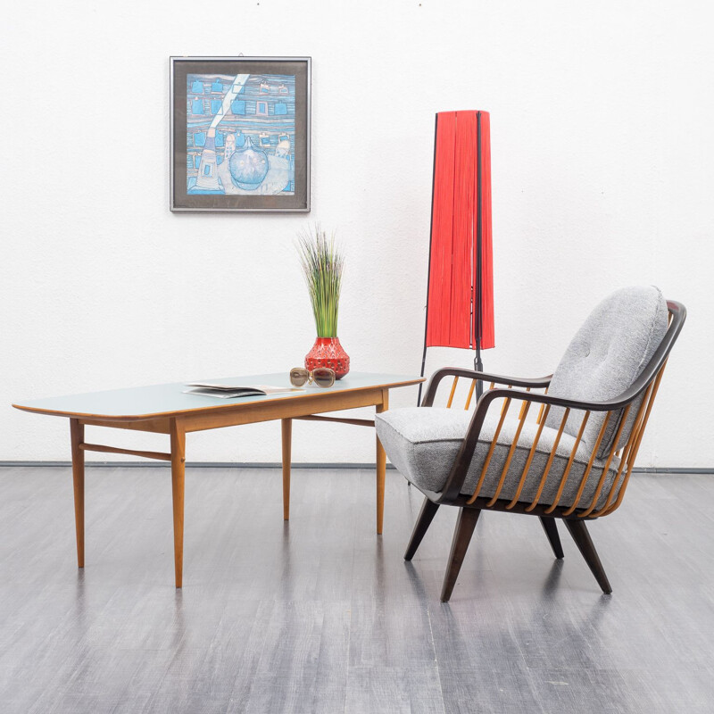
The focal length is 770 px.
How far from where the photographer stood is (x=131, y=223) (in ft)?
12.3

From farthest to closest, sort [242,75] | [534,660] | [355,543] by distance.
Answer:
[242,75], [355,543], [534,660]

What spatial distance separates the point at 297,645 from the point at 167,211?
8.28 feet

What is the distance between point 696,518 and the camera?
117 inches

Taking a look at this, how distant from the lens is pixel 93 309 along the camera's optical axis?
377 centimetres

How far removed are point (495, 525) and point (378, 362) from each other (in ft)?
3.88

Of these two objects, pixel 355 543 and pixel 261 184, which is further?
pixel 261 184

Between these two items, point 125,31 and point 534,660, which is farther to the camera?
point 125,31

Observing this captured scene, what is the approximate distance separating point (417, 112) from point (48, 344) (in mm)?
2125

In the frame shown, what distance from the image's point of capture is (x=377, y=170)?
373 centimetres

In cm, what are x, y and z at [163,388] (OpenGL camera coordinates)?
(-63, -10, -248)

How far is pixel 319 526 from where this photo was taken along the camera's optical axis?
2.79 metres

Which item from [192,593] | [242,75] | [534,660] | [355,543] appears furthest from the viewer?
[242,75]

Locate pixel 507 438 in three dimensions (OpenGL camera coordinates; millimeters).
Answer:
(401, -218, -2047)

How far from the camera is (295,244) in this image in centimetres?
376

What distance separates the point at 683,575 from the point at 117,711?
5.43 ft

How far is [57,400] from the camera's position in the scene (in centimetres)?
218

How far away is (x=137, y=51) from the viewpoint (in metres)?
3.69

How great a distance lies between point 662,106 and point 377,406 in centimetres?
218

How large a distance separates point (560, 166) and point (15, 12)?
2.72 meters

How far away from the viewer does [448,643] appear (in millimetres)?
1805

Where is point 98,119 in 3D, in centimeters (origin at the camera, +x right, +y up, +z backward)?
(-125, 115, -371)
